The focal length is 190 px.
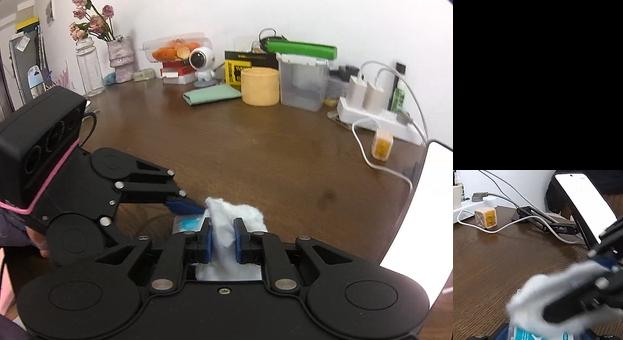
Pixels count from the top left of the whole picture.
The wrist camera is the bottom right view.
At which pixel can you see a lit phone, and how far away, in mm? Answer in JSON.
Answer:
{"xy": [587, 201], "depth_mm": 281}

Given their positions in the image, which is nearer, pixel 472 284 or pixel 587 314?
pixel 587 314

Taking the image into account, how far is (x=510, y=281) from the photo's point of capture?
0.24m

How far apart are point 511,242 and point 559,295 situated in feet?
0.77

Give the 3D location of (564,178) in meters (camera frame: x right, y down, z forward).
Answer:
(0.041, -0.124, 0.285)

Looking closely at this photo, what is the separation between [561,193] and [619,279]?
0.21m

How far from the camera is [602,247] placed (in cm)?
14.1

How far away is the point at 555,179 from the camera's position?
0.913 ft

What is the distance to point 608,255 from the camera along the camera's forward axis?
0.454ft

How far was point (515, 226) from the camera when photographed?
0.42 m

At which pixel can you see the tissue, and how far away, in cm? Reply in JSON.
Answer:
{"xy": [537, 310], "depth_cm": 13.5}

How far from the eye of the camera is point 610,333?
170 millimetres

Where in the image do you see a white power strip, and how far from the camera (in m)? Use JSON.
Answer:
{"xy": [455, 212], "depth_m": 0.430}

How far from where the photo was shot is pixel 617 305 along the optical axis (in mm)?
97

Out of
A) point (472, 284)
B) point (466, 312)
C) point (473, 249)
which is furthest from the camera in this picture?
point (473, 249)

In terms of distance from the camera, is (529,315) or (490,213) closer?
(529,315)

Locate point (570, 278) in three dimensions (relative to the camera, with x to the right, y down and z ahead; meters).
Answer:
(0.022, 0.016, 0.125)

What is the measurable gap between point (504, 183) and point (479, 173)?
6.34 inches

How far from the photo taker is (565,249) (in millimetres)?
326

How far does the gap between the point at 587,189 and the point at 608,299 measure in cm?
23.9
